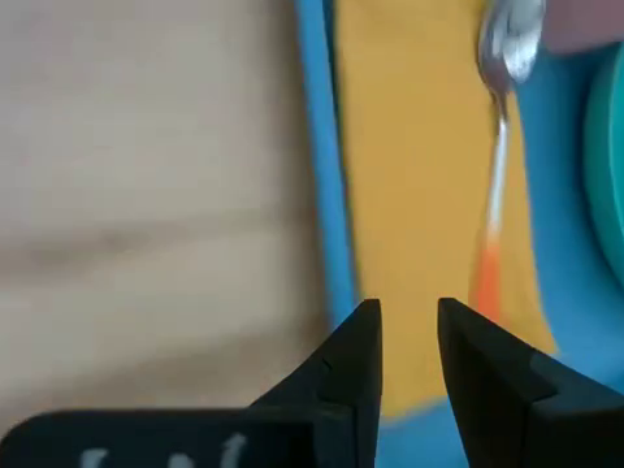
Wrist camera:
1. Measuring x from the photo's centre, increasing to the left, is the spoon seen at (x=512, y=21)'s horizontal error positive or negative?
Negative
2. Suppose two grippers wait at opposite side edges of the image. Which one, left or right, has the shorter reach to the yellow napkin seen at (x=417, y=109)?
Right
